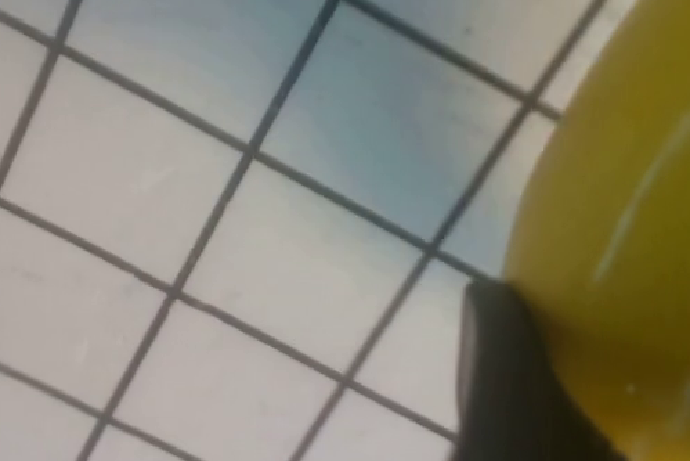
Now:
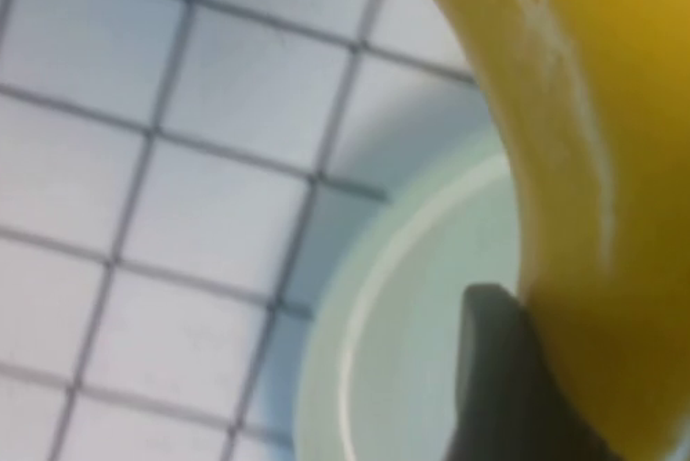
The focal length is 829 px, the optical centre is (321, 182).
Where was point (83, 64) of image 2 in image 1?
out of view
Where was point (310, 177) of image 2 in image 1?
out of view
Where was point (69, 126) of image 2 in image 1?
out of view
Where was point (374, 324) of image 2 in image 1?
out of view
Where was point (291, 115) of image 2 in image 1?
out of view
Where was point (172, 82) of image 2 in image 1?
out of view
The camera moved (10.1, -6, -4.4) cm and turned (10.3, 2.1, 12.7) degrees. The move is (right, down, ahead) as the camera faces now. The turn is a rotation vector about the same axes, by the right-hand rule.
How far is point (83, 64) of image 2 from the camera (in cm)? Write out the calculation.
Same point in image 1: out of view, so can't triangulate
Depth ≈ 22.9 cm
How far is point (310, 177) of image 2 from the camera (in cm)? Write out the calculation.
Same point in image 1: out of view, so can't triangulate
Depth ≈ 23.4 cm
